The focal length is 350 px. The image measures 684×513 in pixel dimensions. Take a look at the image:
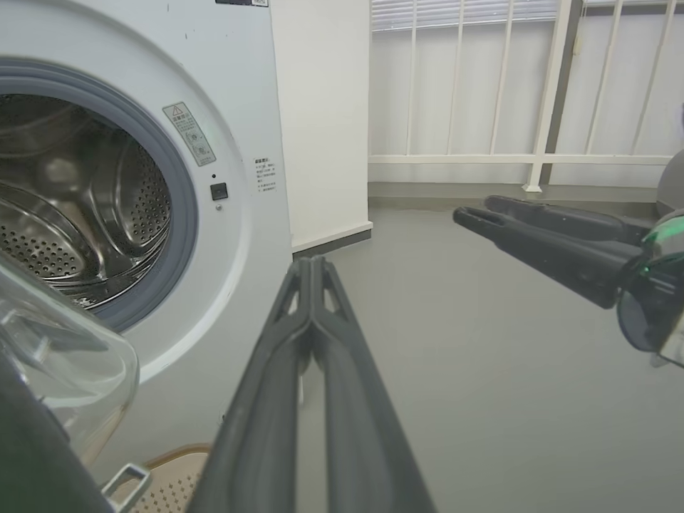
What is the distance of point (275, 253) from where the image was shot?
54.7 centimetres

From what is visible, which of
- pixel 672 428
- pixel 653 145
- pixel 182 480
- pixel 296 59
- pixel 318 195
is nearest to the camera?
pixel 182 480

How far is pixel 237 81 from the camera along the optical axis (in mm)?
420

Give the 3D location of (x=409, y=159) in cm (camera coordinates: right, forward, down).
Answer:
(36.4, 194.1, -53.4)

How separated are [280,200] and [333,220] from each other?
861mm

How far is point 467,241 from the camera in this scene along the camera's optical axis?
4.626ft

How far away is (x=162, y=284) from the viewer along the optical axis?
0.478 m

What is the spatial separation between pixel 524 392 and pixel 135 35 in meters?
0.901

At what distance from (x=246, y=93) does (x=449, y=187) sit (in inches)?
65.63

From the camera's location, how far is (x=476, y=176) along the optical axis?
77.33 inches

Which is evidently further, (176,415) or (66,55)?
(176,415)

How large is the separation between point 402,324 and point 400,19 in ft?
4.921

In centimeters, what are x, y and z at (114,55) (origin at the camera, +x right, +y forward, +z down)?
(-24.6, 35.0, -21.8)

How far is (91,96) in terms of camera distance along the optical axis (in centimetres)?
35.2

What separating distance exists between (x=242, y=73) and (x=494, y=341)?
0.823 m

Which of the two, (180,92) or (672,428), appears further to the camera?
(672,428)

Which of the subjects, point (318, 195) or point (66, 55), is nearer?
point (66, 55)

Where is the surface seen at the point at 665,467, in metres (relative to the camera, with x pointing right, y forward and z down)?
(0.558, 0.611, 0.364)

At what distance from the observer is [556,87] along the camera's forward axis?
1682mm

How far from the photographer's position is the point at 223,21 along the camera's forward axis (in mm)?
387

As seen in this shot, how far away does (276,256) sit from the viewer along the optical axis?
0.551 metres

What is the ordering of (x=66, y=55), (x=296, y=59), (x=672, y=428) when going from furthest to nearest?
(x=296, y=59) → (x=672, y=428) → (x=66, y=55)

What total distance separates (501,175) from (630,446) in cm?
153.7
